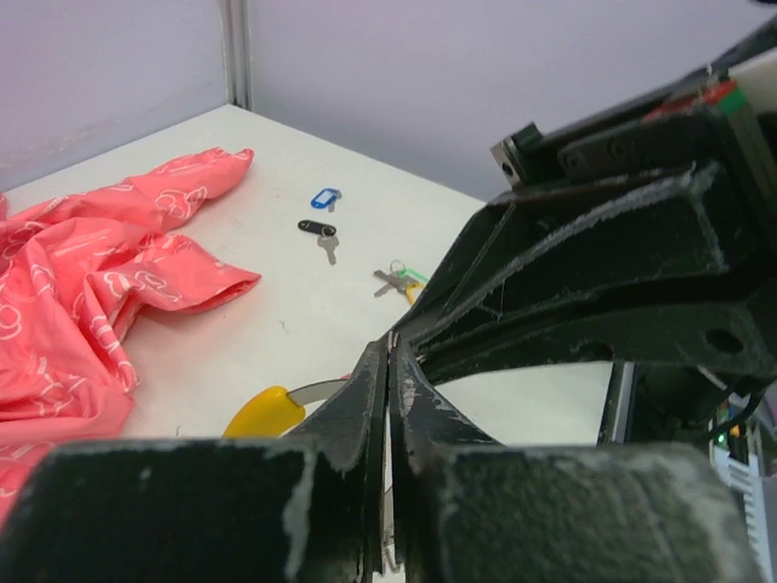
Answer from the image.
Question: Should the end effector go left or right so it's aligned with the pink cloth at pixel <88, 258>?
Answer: Left

